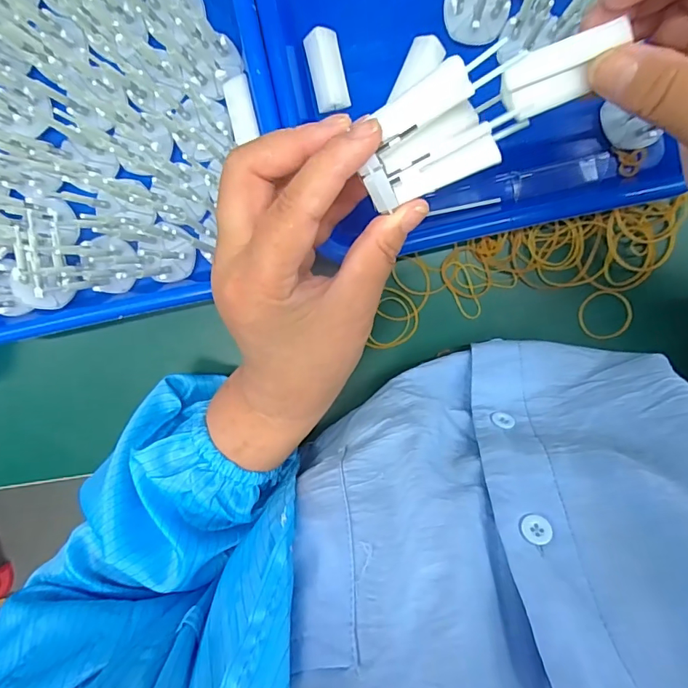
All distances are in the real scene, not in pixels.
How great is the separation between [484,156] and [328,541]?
17.4cm

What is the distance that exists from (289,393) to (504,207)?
191 mm

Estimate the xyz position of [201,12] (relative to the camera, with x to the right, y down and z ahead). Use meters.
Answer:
(-0.092, -0.212, 0.301)

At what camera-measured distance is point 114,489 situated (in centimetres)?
26.8

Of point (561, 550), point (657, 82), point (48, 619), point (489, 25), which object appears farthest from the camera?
point (489, 25)

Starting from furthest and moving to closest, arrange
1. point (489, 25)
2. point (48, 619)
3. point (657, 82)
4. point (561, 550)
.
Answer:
point (489, 25) > point (48, 619) > point (561, 550) > point (657, 82)

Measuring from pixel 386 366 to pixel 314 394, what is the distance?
0.361 feet

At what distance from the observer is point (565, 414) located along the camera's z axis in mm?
258

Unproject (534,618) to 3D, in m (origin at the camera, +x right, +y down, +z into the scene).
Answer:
(0.068, 0.098, 0.167)

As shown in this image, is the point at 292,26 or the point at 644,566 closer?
the point at 644,566

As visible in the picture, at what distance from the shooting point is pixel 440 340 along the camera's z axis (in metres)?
0.325

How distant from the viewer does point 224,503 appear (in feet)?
0.848

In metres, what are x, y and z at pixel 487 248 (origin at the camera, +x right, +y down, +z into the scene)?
(0.094, -0.063, 0.308)

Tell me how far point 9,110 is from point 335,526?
0.330 meters

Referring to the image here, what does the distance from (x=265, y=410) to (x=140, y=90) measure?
228 mm

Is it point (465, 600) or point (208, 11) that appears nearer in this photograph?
point (465, 600)

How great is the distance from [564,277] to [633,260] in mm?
46

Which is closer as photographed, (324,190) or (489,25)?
(324,190)

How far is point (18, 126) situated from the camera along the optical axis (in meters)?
0.310

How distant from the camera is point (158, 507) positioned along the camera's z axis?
0.855ft

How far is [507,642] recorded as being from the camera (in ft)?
0.564

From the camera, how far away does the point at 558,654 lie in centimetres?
15.7

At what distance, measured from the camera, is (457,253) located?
0.313 meters
